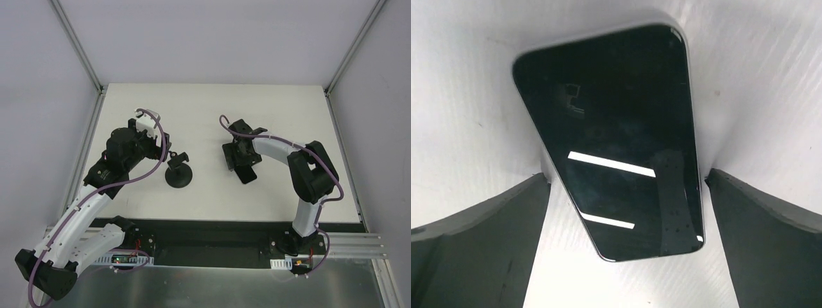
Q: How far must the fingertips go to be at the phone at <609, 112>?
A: around 41 mm
